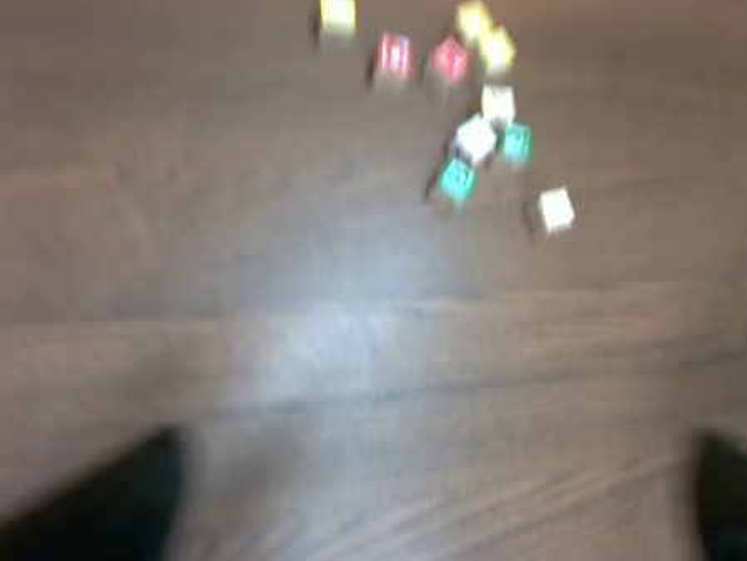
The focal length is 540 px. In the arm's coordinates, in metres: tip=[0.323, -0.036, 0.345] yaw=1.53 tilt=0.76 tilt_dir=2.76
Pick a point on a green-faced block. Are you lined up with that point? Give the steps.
Green-faced block: pixel (456, 177)
Going straight down, the gripper lands at: (287, 409)
Gap right in the picture ≈ 0.128 m
Gap up in the picture ≈ 0.197 m
Picture right, in the arm's axes = (cos(yaw), sin(yaw)) = (cos(1.53), sin(1.53)) = (0.041, 0.999)
Picture up, in the arm's axes = (-sin(yaw), cos(yaw)) = (-0.999, 0.041)
Move = gap right × picture right + gap up × picture up = 0.128 × (0.041, 0.999) + 0.197 × (-0.999, 0.041) = (-0.192, 0.136) m
New position = tip + move = (0.323, -0.036) + (-0.192, 0.136) = (0.131, 0.100) m
Distance to move = √((-0.192)² + 0.136²) = 0.235 m
Lined up (within 0.02 m)? 0.235 ≥ 0.02, so no
